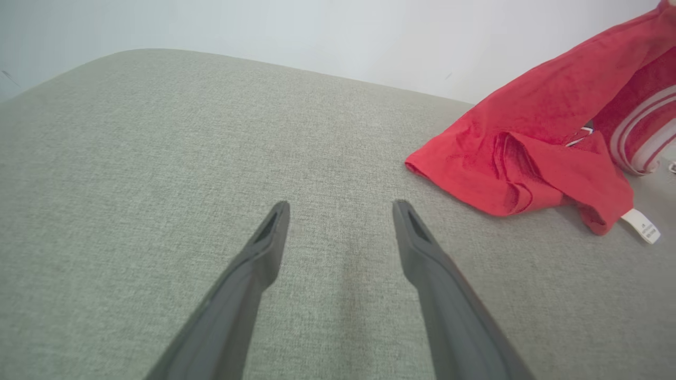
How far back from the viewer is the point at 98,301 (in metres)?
0.13

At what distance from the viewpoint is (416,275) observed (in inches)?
3.23

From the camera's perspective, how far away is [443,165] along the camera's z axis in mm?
220

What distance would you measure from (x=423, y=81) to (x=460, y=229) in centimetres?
49.9

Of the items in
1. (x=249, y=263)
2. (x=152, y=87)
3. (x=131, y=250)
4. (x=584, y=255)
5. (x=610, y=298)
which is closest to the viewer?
(x=249, y=263)

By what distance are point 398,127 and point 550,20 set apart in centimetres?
51.4

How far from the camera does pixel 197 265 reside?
144 millimetres

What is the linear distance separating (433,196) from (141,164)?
0.23 meters

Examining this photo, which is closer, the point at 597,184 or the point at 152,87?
the point at 597,184

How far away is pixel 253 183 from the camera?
7.38 inches

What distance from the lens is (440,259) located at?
0.08 meters

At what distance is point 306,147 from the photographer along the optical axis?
225 mm

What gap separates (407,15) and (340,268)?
0.55 metres

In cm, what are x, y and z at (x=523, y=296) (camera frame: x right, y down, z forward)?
(12.3, 6.4, 16.5)

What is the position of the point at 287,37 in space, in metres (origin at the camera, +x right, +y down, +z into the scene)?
(-0.107, -0.341, 0.529)

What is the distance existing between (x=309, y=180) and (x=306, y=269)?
73mm

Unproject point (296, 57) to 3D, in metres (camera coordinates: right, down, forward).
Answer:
(-0.092, -0.312, 0.551)

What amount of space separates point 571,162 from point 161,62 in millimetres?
479

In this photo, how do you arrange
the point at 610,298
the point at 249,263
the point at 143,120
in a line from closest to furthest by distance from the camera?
1. the point at 249,263
2. the point at 610,298
3. the point at 143,120

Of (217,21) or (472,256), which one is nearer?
(472,256)

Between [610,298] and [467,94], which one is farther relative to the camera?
[467,94]

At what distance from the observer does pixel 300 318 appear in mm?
137

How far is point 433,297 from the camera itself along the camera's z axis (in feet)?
0.23
